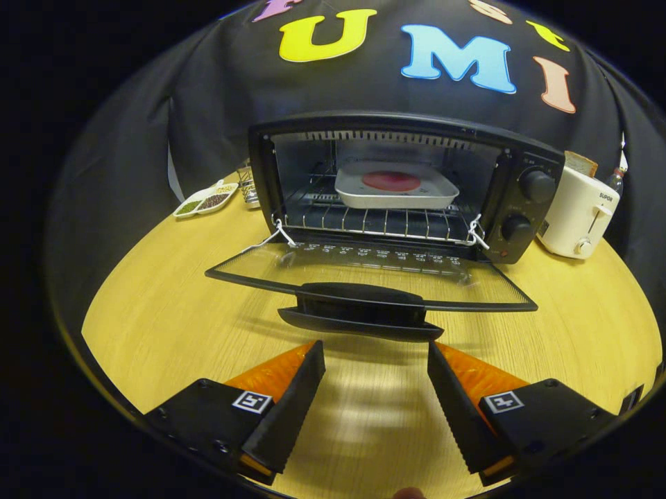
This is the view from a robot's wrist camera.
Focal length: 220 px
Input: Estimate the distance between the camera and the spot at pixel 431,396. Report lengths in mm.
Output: Approximately 128 millimeters
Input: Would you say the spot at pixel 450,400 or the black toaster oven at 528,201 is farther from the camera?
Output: The black toaster oven at 528,201
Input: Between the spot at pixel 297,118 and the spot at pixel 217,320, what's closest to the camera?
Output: The spot at pixel 297,118
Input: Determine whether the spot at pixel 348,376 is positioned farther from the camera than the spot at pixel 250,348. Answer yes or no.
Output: No
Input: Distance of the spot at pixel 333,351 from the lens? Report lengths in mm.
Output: Approximately 183 millimeters
